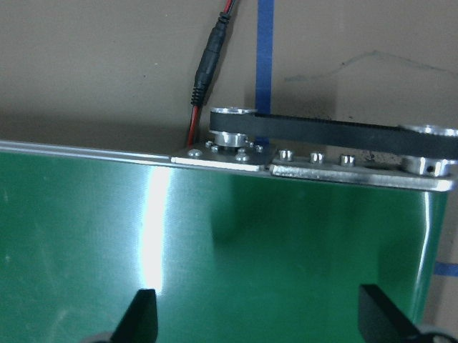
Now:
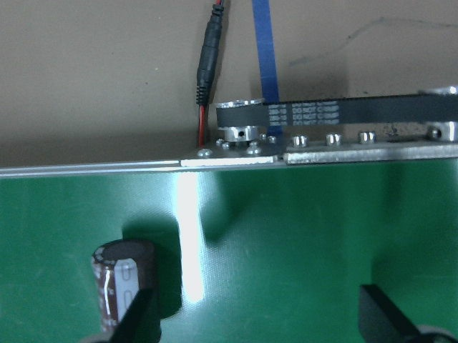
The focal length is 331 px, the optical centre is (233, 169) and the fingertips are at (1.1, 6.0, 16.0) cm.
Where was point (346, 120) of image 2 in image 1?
[330, 141]
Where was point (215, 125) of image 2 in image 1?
[206, 127]
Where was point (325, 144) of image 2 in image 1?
[308, 161]
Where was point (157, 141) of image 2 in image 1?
[147, 133]
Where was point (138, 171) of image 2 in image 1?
[127, 162]
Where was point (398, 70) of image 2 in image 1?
[383, 101]
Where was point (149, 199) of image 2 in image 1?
[134, 190]
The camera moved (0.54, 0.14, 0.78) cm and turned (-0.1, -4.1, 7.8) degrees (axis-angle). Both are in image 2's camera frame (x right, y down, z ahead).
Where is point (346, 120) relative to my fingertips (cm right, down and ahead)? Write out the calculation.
In image 1: (330, 141)
Lens distortion: small
Without the rotation = (330, 141) rotated by (0.1, 4.1, -7.8) degrees = (351, 125)
Parallax in x = 351 - 346 = 5 px, too small to triangulate
Depth ≈ 14.5 cm
Right of the camera = (x - centre x) · depth / focal length = (346 - 233) · 14.5 / 331 = 5.0 cm
Down from the camera = (y - centre y) · depth / focal length = (120 - 169) · 14.5 / 331 = -2.1 cm
Offset = (right, down, depth) - fingertips = (5.0, -2.1, 14.5) - (1.1, 6.0, 16.0) = (3.9, -8.1, -1.5) cm
Would the fingertips close on that exact spot? no
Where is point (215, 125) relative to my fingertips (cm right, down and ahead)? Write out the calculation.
In image 1: (206, 127)
Lens distortion: small
Without the rotation = (206, 127) rotated by (0.1, 4.1, -7.8) degrees = (224, 129)
Parallax in x = 224 - 215 = 9 px, too small to triangulate
Depth ≈ 22.1 cm
Right of the camera = (x - centre x) · depth / focal length = (215 - 233) · 22.1 / 331 = -1.2 cm
Down from the camera = (y - centre y) · depth / focal length = (125 - 169) · 22.1 / 331 = -2.9 cm
Offset = (right, down, depth) - fingertips = (-1.2, -2.9, 22.1) - (1.1, 6.0, 16.0) = (-2.3, -8.9, 6.1) cm
Would the fingertips close on that exact spot? no
